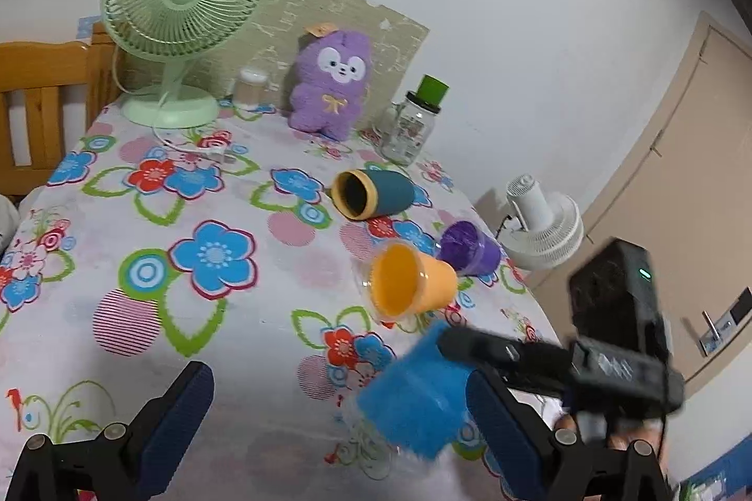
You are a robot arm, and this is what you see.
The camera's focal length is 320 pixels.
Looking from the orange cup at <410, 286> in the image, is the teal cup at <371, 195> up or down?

up

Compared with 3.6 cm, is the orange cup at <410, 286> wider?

yes

